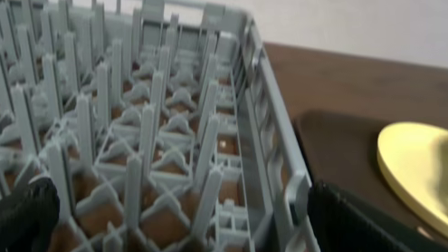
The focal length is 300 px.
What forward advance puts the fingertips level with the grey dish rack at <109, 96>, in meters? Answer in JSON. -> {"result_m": 0.197}
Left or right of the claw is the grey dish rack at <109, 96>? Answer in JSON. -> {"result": "left"}
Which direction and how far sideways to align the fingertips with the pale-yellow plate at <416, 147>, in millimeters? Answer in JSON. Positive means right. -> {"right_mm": 301}
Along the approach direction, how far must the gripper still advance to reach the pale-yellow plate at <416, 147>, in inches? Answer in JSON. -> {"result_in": 9.1}
